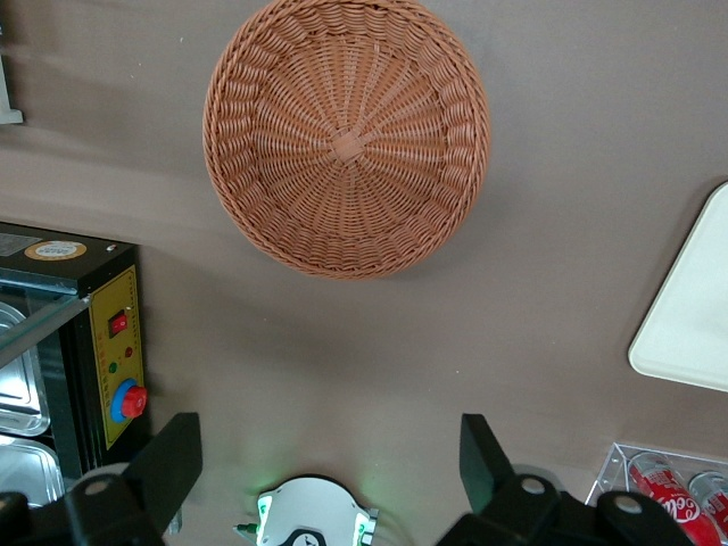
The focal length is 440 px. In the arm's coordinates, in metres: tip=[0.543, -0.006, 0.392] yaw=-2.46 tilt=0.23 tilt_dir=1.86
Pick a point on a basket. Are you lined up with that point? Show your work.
Basket: pixel (347, 130)
Spot straight below the gripper: (383, 203)
Error right in the picture ≈ -0.039 m
Error up in the picture ≈ 0.082 m
Picture right, in the arm's axes = (cos(yaw), sin(yaw)) = (cos(-2.46), sin(-2.46)) = (-0.777, -0.630)
Picture up, in the arm's axes = (-sin(yaw), cos(yaw)) = (0.630, -0.777)
Move = error right · picture right + error up · picture up = -0.039 · (-0.777, -0.630) + 0.082 · (0.630, -0.777) = (0.082, -0.039) m
New position = tip + move = (0.543, -0.006) + (0.082, -0.039) = (0.625, -0.045) m
Length of the move = √(0.082² + (-0.039)²) = 0.091 m
Lined up (within 0.02 m)? 0.091 ≥ 0.02, so no
